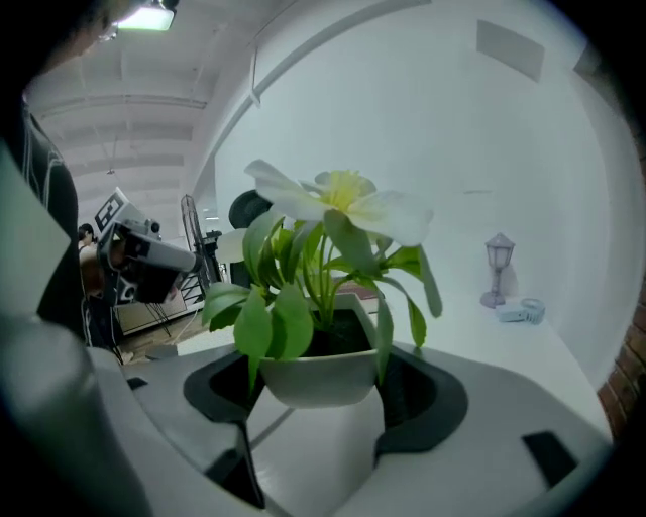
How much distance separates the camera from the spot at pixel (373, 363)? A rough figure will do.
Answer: 0.07 metres.
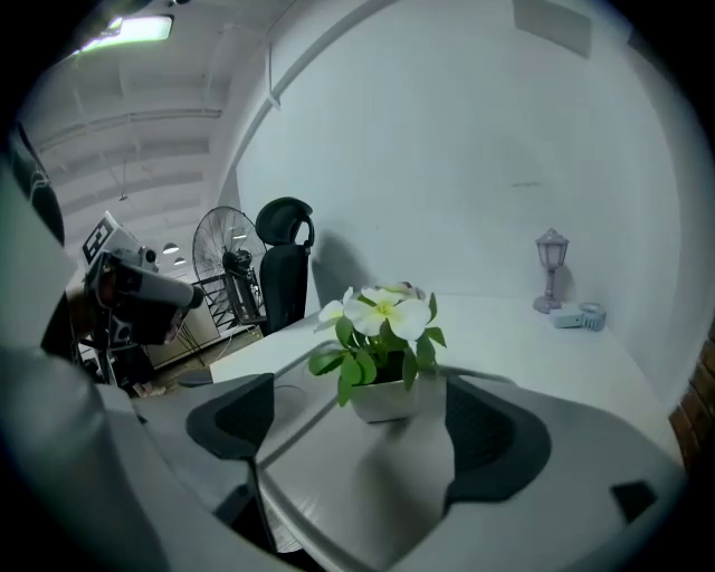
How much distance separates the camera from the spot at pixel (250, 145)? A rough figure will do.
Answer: 1.04 metres.
